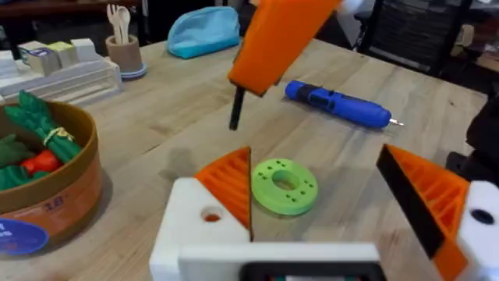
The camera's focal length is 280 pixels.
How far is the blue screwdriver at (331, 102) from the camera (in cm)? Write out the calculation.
Real size ≈ 24.2 cm
Edges: (286, 88), (403, 124)
Size in pixels = sqrt((403 - 286)^2 + (124 - 88)^2) = 122 px
Depth = focal length * real size / size in pixels = 280 * 24.2 / 122 = 55.5 cm
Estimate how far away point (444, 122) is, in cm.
59.9
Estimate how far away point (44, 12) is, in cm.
117.4
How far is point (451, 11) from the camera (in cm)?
134.4
